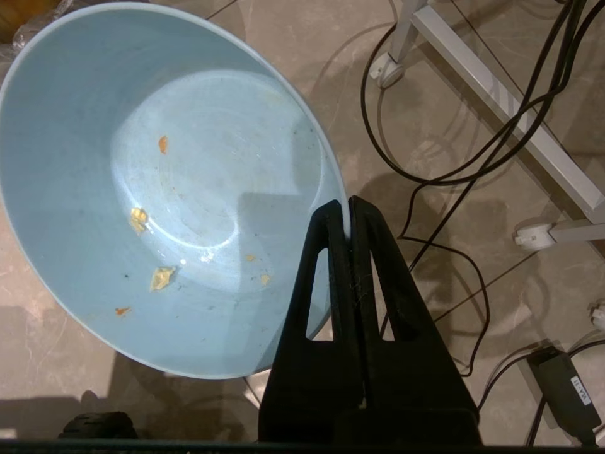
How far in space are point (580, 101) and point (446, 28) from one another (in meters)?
0.293

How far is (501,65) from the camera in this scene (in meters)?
0.627

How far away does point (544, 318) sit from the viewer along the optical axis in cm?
59.2

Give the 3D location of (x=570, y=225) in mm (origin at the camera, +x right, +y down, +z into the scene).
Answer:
(346, -2, 513)

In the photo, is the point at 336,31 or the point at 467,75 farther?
the point at 336,31

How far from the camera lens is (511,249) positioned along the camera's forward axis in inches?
23.68

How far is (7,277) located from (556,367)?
84.6 centimetres

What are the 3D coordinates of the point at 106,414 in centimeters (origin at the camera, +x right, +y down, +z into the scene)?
(-27.8, 26.6, 57.8)

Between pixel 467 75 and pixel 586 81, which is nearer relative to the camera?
pixel 467 75

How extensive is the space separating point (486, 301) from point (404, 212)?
0.589 ft

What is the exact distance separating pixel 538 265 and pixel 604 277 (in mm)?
101

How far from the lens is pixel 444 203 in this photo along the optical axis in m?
0.616

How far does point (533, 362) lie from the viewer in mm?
578

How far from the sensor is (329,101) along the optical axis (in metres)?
0.644

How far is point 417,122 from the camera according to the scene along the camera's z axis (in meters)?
0.630

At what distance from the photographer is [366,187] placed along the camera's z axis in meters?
0.629

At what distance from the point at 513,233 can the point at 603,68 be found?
299 millimetres

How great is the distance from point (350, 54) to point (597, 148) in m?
0.409

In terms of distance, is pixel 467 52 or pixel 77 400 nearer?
pixel 467 52

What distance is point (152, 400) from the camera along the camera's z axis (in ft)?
2.034

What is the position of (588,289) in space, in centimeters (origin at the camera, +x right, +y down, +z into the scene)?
(42.8, 9.3, 59.2)
